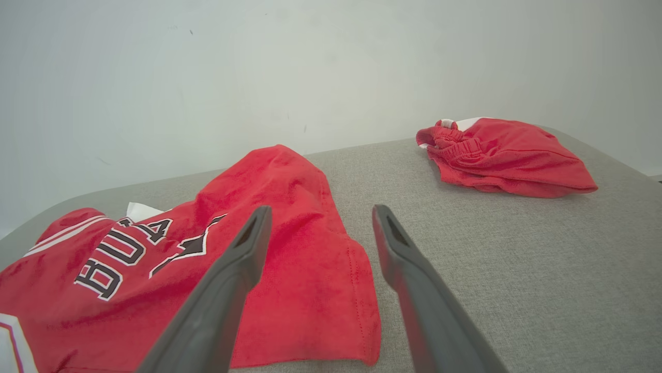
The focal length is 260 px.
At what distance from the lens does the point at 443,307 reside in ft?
0.218

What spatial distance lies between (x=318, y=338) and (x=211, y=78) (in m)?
0.562

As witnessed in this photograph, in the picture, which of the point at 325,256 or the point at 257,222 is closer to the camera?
the point at 257,222

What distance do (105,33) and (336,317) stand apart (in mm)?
708

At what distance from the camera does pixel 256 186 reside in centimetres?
28.0

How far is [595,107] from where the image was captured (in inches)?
21.46

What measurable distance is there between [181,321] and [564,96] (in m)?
0.765

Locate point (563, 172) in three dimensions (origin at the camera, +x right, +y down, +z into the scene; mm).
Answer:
(226, -13, 238)

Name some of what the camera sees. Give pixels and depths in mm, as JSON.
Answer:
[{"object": "bunched garment", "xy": [501, 156], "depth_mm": 252}]

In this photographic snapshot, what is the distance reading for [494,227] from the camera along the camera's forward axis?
23.0 centimetres

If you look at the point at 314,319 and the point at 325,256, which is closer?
the point at 314,319

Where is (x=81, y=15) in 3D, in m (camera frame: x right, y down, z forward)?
(-0.514, -0.352, 0.485)

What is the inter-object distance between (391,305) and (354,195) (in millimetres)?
143

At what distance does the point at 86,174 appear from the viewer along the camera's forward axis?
678mm

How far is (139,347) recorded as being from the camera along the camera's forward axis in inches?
7.44

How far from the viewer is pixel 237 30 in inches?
19.54

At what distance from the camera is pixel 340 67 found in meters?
0.527

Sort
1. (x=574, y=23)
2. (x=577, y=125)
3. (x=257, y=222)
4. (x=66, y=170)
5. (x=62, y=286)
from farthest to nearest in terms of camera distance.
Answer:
(x=66, y=170) → (x=577, y=125) → (x=574, y=23) → (x=62, y=286) → (x=257, y=222)
